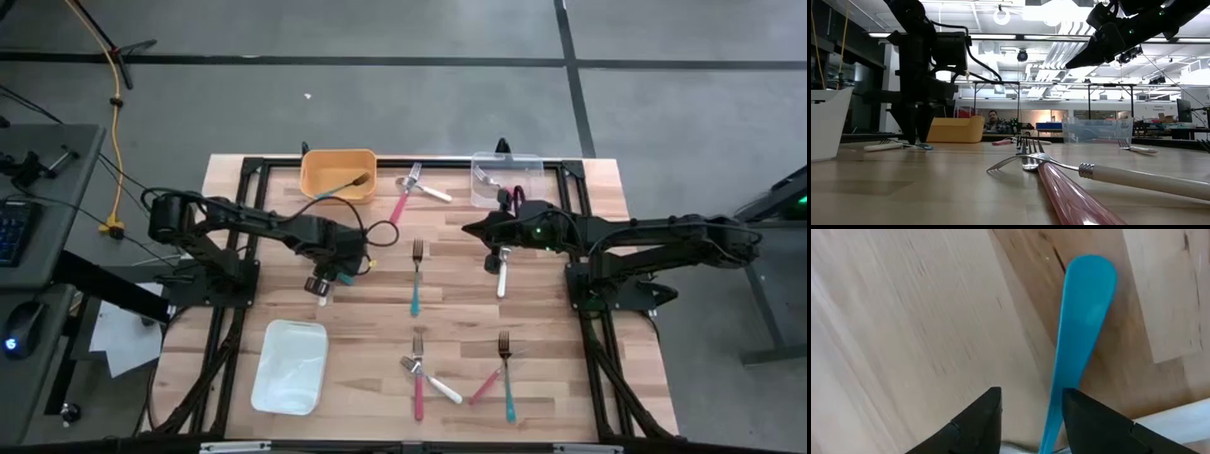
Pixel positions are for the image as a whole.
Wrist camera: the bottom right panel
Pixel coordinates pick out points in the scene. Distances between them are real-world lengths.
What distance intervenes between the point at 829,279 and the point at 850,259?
12 mm

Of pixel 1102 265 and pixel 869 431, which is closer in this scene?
pixel 1102 265

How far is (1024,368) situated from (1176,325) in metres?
0.06

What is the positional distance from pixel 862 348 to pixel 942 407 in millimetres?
40

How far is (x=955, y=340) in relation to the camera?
0.353ft

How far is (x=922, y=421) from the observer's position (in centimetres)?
12.0

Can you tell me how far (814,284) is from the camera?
107mm

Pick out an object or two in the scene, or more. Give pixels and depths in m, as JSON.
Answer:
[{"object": "teal fork", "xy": [1079, 331], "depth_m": 0.099}]

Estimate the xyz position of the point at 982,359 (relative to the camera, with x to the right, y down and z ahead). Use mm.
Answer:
(-11, 7, 109)

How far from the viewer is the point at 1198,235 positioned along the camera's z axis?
0.292 feet

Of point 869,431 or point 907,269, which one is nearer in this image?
point 907,269

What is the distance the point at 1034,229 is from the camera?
0.09 metres

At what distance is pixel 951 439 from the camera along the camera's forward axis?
63mm

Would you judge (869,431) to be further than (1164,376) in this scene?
Yes

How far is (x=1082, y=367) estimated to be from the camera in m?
0.10

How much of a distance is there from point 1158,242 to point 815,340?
133 millimetres

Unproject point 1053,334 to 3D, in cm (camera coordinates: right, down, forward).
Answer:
(1.6, -0.2, 10.3)

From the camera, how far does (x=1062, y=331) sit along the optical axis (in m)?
0.10
